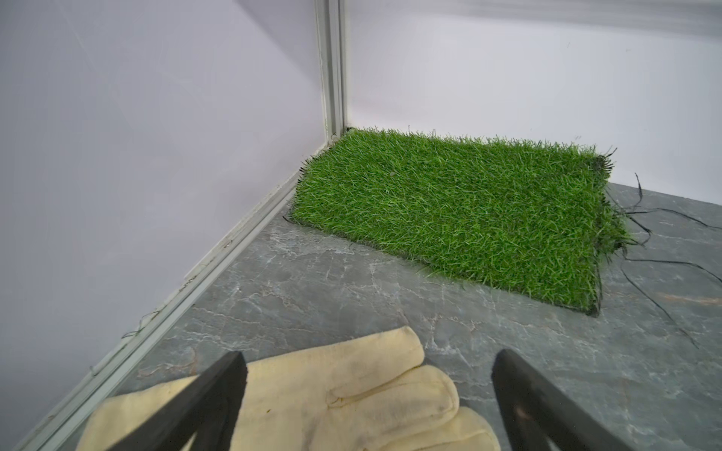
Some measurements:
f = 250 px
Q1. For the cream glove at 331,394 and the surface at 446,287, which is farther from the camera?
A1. surface at 446,287

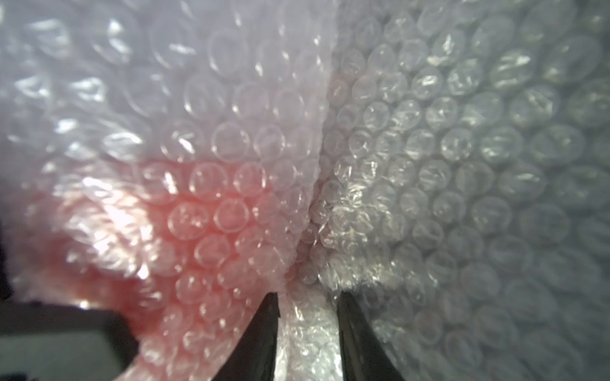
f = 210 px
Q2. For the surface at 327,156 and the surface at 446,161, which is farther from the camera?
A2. surface at 327,156

